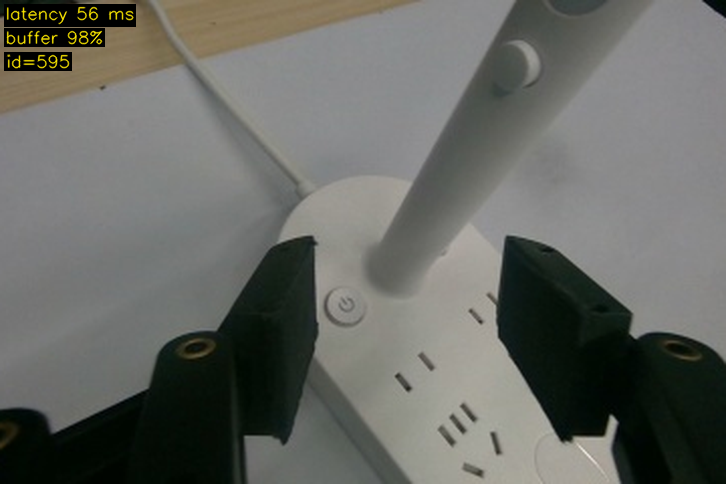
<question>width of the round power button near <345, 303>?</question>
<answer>About 16 millimeters.</answer>
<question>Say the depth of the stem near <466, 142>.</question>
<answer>About 108 millimeters.</answer>
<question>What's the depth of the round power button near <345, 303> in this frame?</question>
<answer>About 170 millimeters.</answer>
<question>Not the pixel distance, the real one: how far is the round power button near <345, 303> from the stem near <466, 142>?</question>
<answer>About 86 millimeters.</answer>
